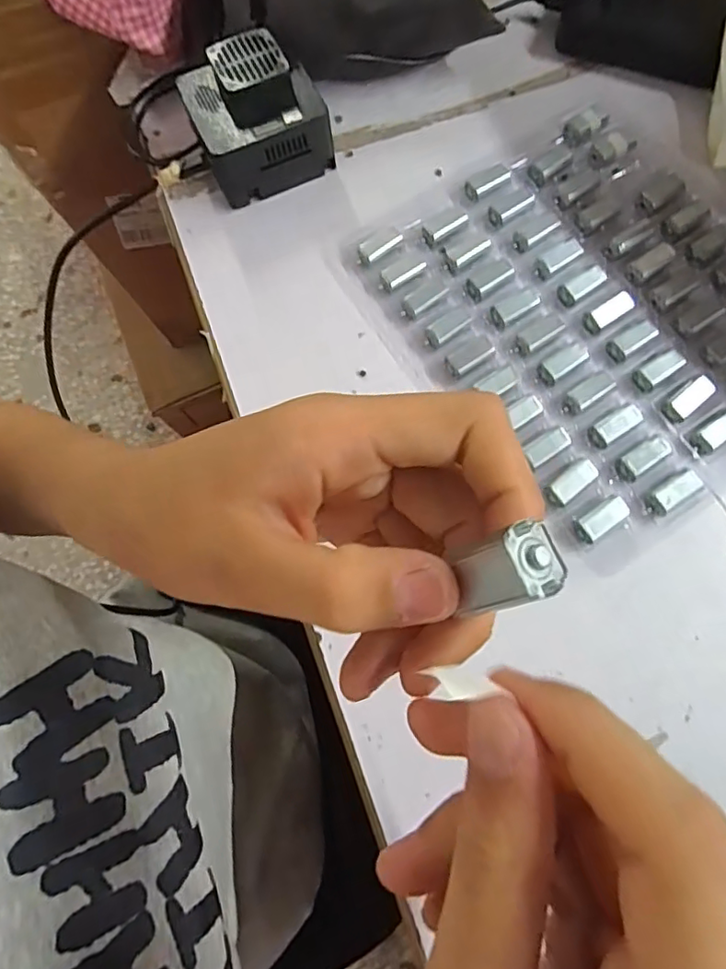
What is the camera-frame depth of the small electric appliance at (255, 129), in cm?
36.7
